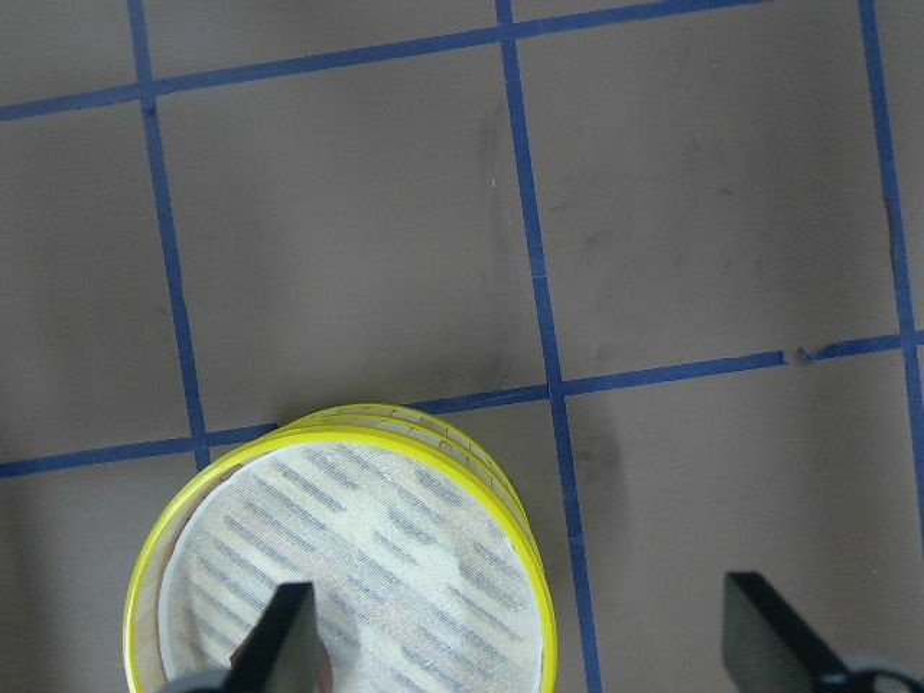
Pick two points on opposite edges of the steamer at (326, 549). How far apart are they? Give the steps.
Physical size ~ 19.9 cm
Edge pixels: (142, 549), (536, 549)
Apparent size = 536 - 142 = 394 px
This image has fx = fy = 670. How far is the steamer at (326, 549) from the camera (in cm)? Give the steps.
Depth = focal length * physical size / apparent size = 670 * 19.9 / 394 = 33.8 cm
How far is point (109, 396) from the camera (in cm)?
45.5
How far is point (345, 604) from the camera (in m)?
0.371
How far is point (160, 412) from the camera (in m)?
0.455
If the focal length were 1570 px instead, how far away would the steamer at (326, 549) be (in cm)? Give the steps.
Depth = focal length * physical size / apparent size = 1570 * 19.9 / 394 = 79.3 cm
